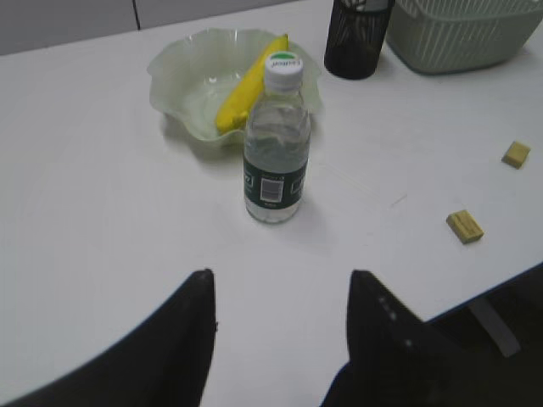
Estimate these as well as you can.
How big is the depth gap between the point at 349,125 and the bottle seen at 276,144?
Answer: Looks like 7.2 inches.
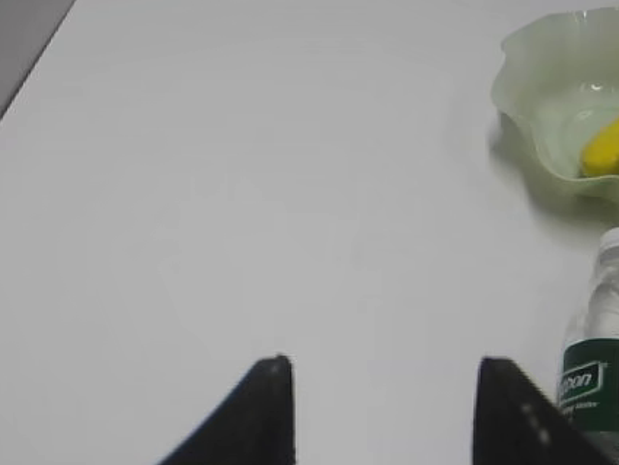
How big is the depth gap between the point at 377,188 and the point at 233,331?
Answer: Looks like 3.0 inches.
